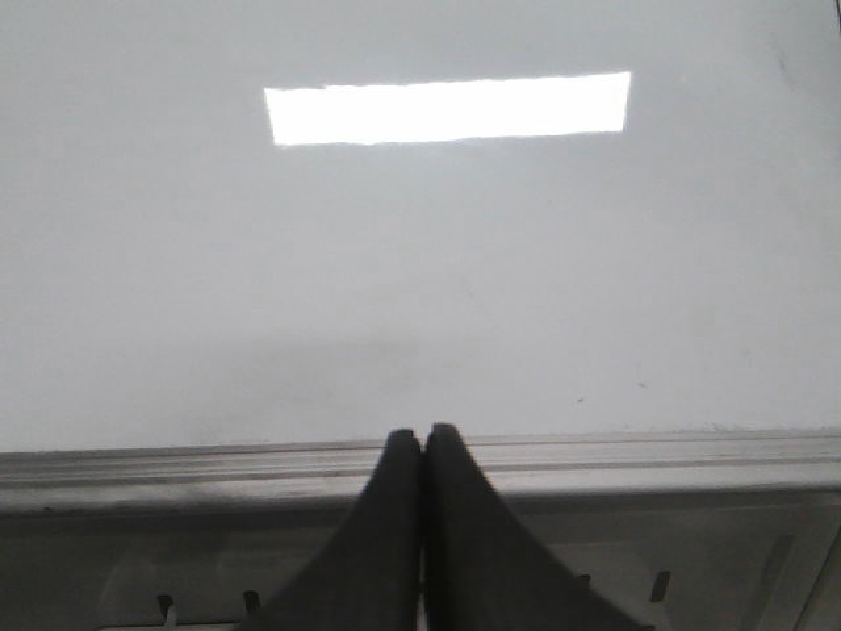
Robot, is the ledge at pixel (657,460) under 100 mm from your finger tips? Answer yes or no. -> No.
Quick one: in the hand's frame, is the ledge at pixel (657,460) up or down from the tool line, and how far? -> Down 53 mm.
